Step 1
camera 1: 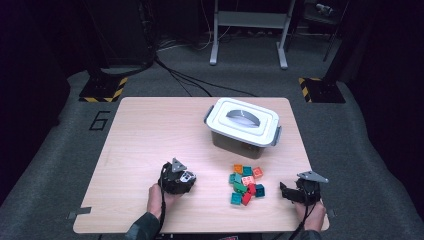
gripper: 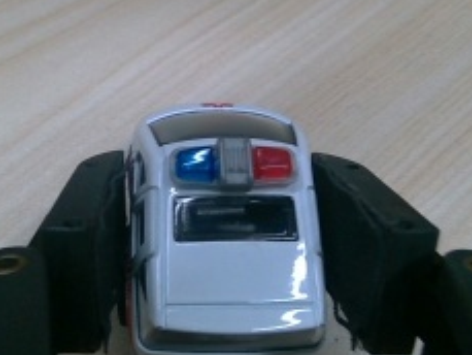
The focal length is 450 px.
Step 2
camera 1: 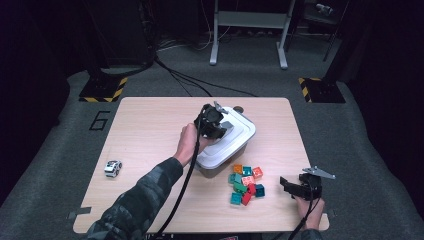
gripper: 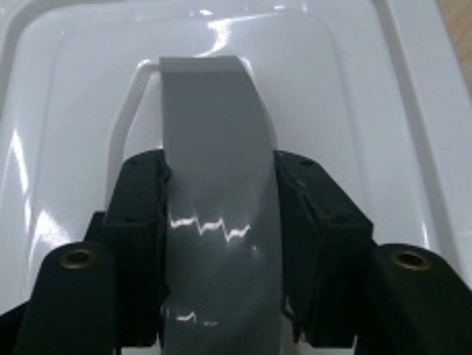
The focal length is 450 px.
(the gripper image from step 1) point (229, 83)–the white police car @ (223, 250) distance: 7cm
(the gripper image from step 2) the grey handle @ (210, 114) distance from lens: 11cm
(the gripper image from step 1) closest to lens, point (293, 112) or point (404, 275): point (404, 275)
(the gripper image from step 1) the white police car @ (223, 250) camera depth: 8cm
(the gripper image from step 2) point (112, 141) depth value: 17cm
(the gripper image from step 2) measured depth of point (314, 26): 18cm
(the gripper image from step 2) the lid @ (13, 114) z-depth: 17cm
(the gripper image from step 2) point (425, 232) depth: 15cm
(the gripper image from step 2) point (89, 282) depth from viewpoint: 6cm
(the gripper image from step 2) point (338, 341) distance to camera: 8cm
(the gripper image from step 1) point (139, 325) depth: 7cm
